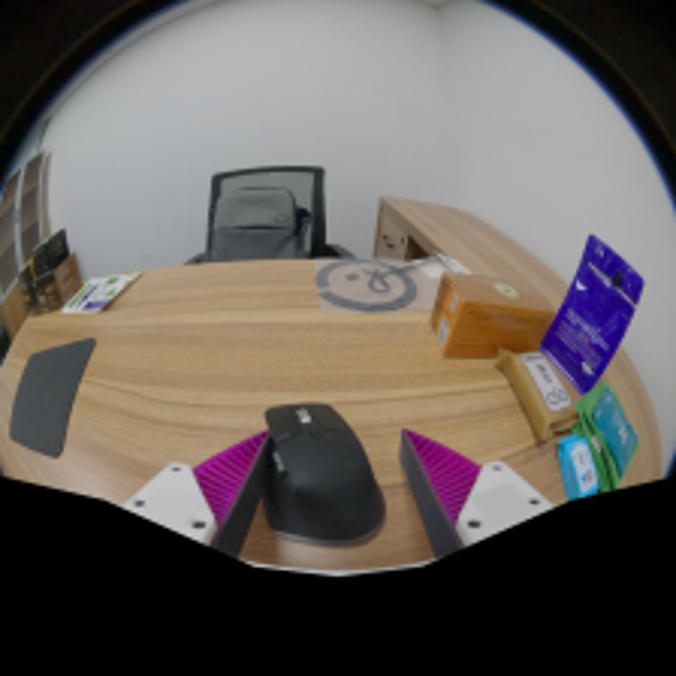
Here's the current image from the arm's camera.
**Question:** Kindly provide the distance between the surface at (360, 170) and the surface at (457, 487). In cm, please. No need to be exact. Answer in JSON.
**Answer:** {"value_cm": 153}

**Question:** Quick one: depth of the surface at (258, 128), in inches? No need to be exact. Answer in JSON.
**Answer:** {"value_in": 41}

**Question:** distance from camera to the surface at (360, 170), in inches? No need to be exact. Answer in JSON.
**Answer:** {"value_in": 50}

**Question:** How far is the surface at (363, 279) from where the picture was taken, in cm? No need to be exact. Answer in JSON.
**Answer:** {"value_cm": 41}

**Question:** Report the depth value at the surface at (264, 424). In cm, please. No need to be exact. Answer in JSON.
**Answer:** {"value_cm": 21}

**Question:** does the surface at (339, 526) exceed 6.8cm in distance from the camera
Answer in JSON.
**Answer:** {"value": true}

